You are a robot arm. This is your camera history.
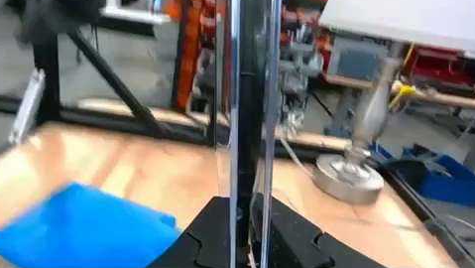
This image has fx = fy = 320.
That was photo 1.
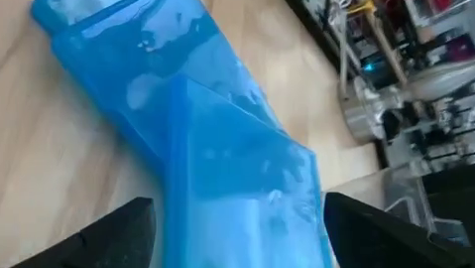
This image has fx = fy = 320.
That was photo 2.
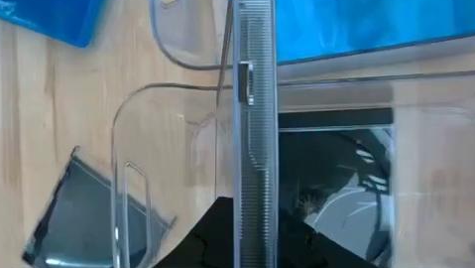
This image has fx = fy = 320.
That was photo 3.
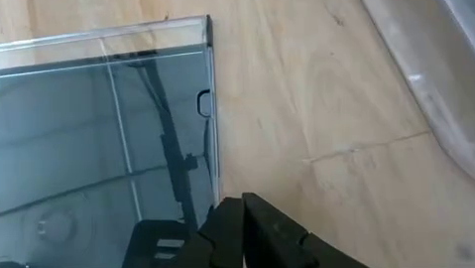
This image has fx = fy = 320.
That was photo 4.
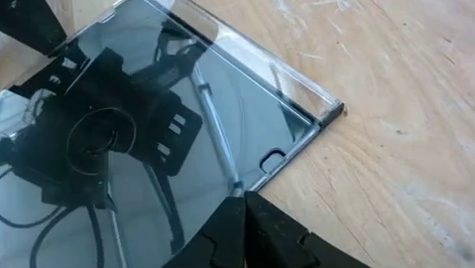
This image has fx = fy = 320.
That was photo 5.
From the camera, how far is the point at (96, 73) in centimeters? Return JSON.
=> {"result_cm": 16.5}
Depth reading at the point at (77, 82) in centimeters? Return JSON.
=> {"result_cm": 16.6}
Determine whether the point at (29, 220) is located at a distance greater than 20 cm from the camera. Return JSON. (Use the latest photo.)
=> {"result": false}
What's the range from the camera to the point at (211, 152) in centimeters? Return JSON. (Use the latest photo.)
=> {"result_cm": 13.5}
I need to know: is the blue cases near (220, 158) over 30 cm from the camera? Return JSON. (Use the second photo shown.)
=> {"result": false}
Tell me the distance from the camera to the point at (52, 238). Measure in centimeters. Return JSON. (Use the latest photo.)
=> {"result_cm": 13.2}
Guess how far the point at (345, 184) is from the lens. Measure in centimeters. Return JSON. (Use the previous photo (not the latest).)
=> {"result_cm": 11.3}
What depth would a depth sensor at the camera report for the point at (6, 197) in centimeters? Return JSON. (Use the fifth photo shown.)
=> {"result_cm": 14.5}
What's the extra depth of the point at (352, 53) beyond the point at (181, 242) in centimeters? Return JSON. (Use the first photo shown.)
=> {"result_cm": 217.3}
